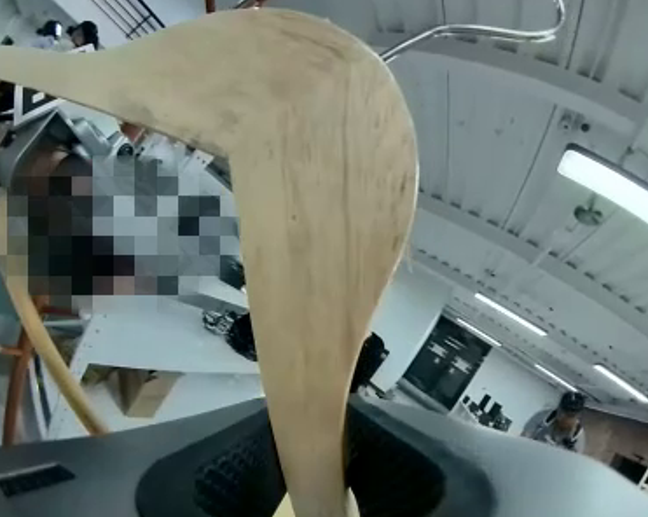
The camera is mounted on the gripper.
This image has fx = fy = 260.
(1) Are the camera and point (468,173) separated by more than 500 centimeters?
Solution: No
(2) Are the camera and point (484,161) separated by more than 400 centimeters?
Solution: No
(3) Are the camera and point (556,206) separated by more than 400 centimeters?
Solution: No
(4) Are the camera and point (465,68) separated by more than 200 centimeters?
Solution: No
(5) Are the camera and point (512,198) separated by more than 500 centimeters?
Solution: No
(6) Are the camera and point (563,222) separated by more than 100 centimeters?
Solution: Yes
